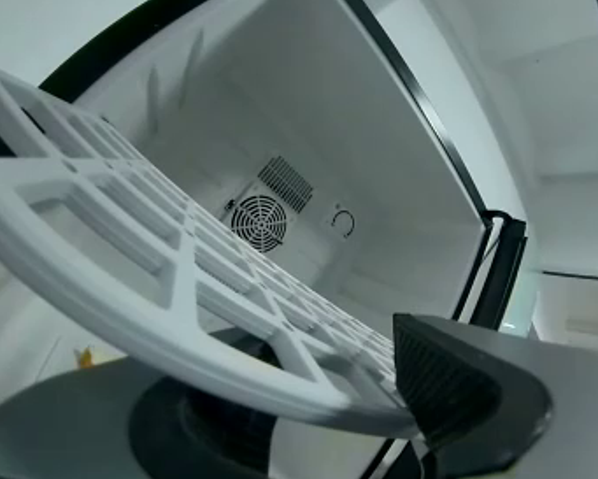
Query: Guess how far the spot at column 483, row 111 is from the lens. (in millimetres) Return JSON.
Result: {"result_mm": 1346}
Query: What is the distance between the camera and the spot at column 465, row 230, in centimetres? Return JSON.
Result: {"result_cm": 31.5}
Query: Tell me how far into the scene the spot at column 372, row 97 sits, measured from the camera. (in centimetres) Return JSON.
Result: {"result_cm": 22.6}
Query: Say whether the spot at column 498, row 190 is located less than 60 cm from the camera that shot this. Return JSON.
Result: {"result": false}
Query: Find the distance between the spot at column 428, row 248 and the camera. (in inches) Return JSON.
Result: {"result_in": 13.8}
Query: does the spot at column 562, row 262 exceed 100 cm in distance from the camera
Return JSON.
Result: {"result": true}
